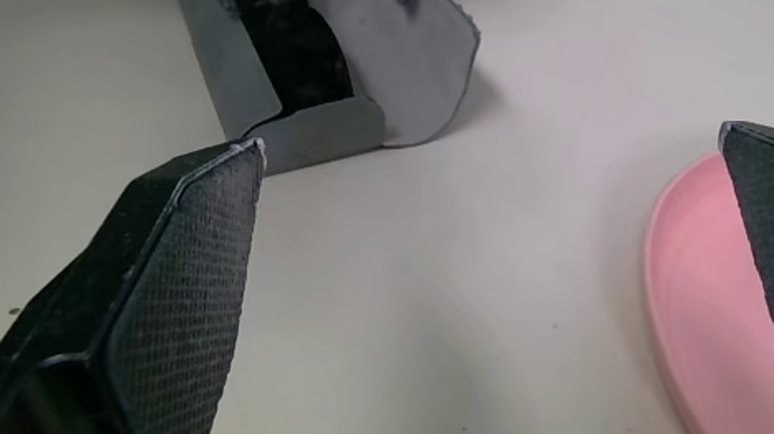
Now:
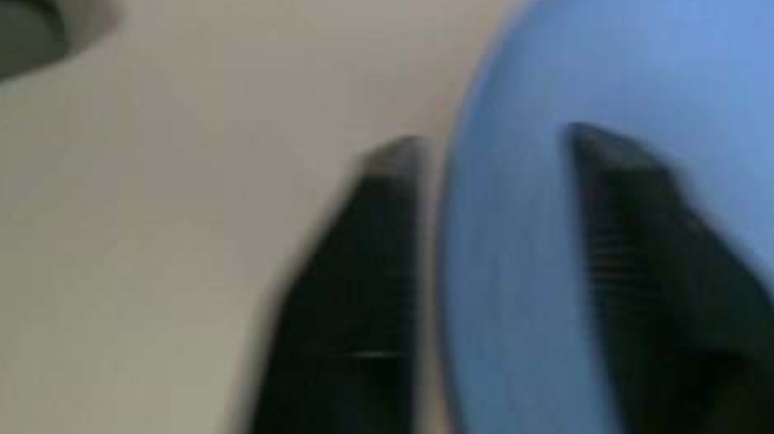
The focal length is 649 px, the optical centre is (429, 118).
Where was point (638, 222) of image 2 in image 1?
on the gripper
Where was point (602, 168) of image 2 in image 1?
on the gripper
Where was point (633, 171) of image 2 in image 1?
on the gripper
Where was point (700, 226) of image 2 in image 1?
on the gripper
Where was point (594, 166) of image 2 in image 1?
on the gripper
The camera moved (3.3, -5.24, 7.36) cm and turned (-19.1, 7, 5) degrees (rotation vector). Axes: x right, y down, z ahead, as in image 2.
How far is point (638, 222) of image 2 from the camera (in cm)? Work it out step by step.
Match in image 1: it moves with the camera, so can't triangulate
Estimated depth ≈ 7.4 cm
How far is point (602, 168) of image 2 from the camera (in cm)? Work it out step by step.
Match in image 1: it moves with the camera, so can't triangulate
Estimated depth ≈ 8.5 cm
